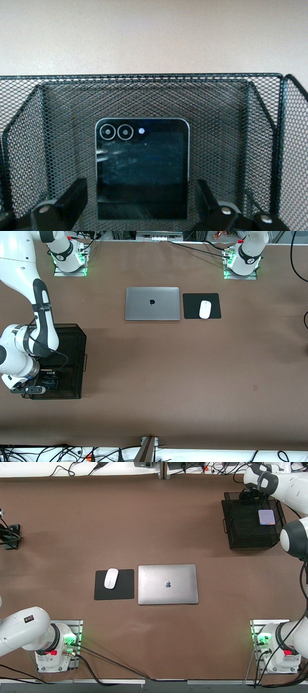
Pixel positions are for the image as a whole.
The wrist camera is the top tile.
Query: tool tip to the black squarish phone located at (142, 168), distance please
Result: 28 mm
